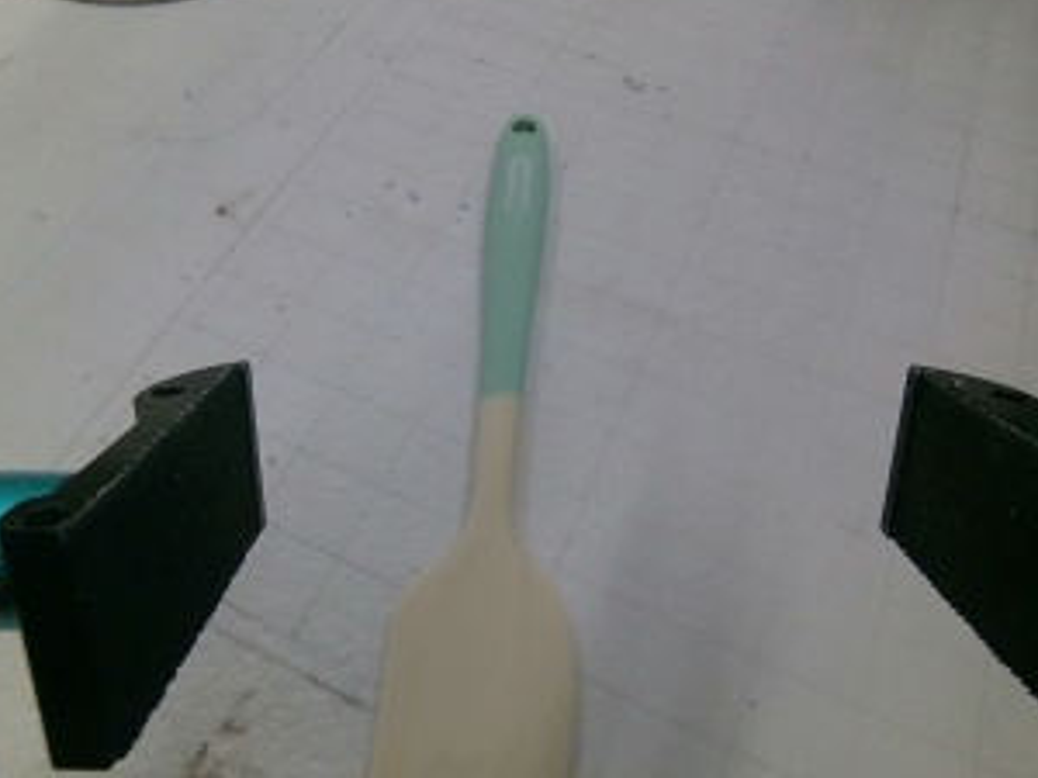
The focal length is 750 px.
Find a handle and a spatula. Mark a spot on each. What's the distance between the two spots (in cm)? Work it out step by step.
Handle: at (520, 160), depth ≈ 24.6 cm
Spatula: at (475, 714), depth ≈ 16.0 cm
Difference across the image ≈ 14.2 cm
Depth difference = 24.6 - 16.0 = 8.6 cm
Distance = √(difference across the image² + depth difference²) = √(14.2² + 8.6²) = 16.6 cm
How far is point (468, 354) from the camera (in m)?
0.207
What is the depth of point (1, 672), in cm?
16.4
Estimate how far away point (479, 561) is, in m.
0.177
